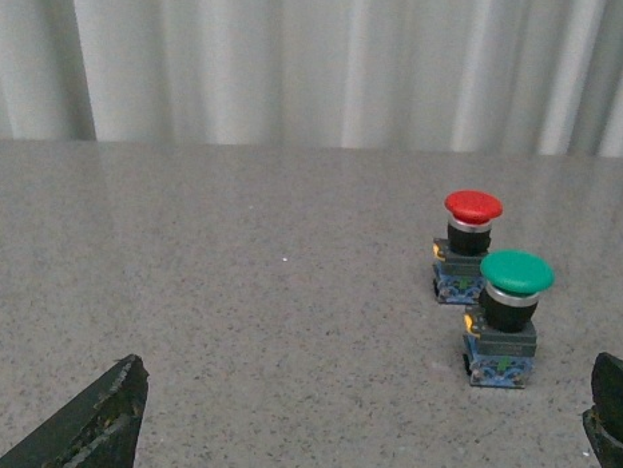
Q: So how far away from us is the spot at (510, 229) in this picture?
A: It's about 48.2 centimetres away.
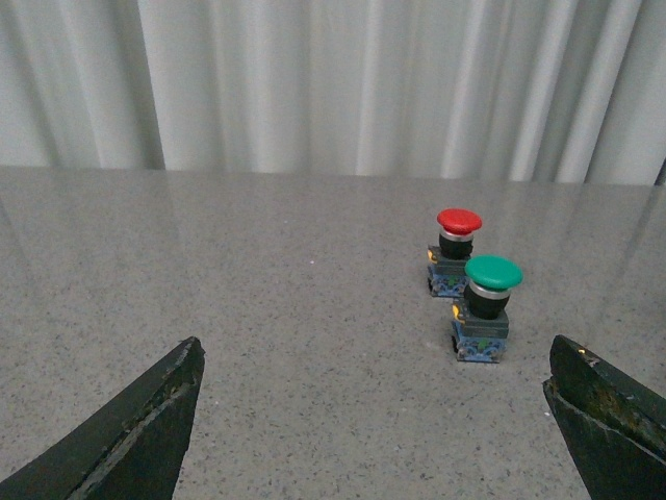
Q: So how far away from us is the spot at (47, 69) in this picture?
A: It's about 62.5 centimetres away.
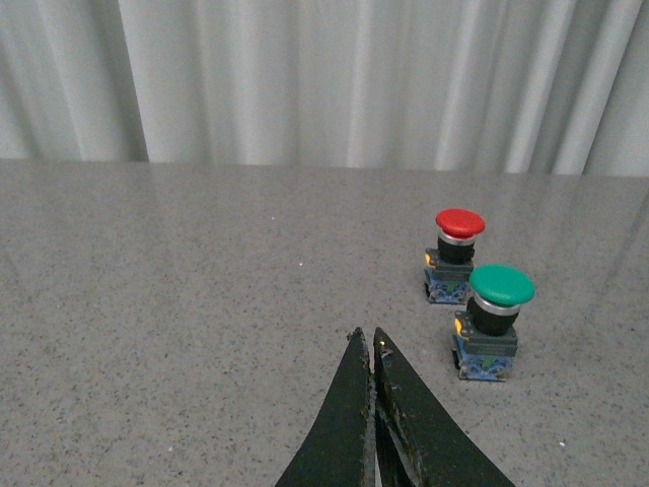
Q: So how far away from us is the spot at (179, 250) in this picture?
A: It's about 40.8 centimetres away.
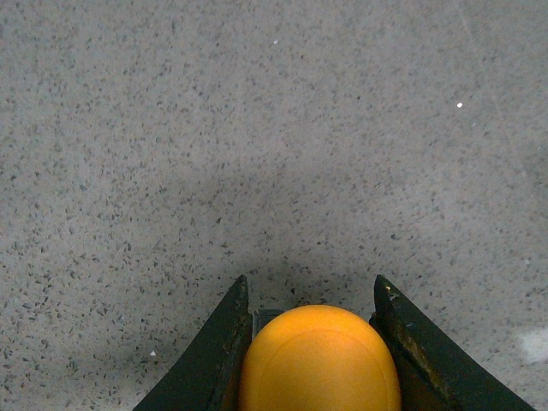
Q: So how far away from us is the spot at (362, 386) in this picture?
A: It's about 7.3 centimetres away.
